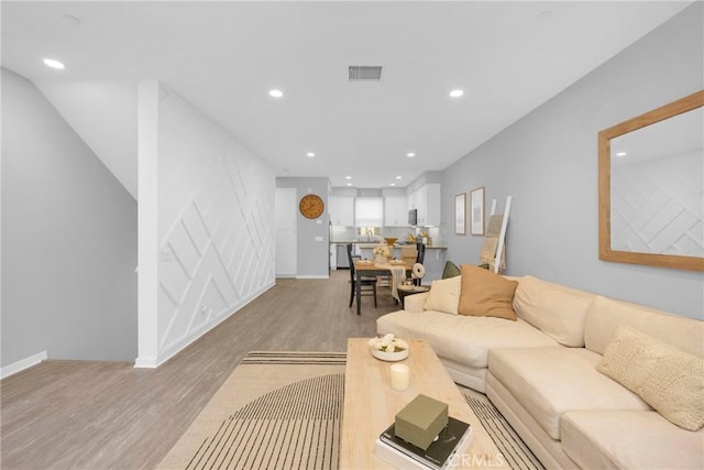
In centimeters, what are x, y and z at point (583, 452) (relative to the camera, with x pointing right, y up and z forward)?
(101, -95, 120)

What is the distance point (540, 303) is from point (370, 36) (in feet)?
8.31

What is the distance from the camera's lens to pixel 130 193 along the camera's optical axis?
12.5 ft

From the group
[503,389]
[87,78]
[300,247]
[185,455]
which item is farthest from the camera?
[300,247]

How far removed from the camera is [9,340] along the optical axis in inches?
95.6

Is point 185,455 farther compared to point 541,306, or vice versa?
point 541,306

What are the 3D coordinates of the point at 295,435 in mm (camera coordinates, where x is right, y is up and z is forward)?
(-347, -1225, 1685)

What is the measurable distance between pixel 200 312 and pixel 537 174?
4271 millimetres

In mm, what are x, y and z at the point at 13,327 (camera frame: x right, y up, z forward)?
(-3018, -825, 2457)

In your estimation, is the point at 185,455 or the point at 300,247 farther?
the point at 300,247

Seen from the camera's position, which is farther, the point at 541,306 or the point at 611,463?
the point at 541,306

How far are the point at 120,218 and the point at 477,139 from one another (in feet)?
17.1

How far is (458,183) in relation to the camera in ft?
18.1

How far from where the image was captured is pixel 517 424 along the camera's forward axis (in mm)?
1677

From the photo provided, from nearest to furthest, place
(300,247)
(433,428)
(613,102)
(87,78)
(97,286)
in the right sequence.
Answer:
(433,428), (613,102), (87,78), (97,286), (300,247)

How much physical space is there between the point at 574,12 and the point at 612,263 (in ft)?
6.02

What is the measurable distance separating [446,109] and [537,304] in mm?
2267

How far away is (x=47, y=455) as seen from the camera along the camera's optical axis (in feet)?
5.16

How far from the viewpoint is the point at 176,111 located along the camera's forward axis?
2.90m

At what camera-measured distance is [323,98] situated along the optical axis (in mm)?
2912

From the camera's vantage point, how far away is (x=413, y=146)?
15.2ft

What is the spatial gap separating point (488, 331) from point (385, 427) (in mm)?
1439

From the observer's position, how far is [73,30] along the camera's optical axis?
1957 millimetres
